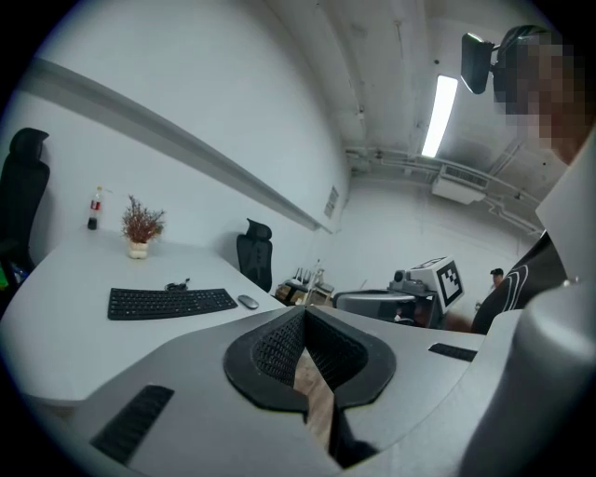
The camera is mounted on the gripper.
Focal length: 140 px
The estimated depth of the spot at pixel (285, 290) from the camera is 216 centimetres.
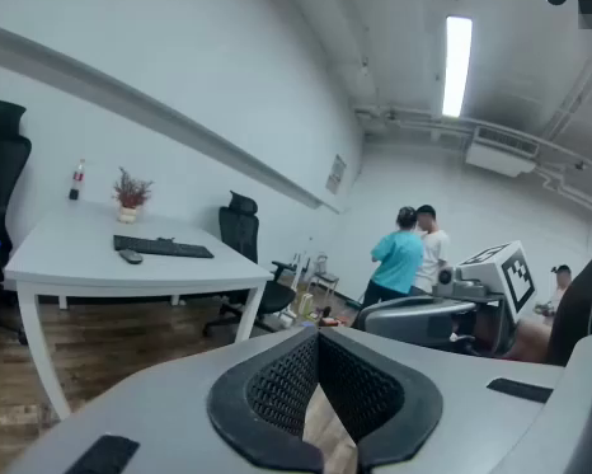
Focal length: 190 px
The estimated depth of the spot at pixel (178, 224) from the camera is 132 centimetres.
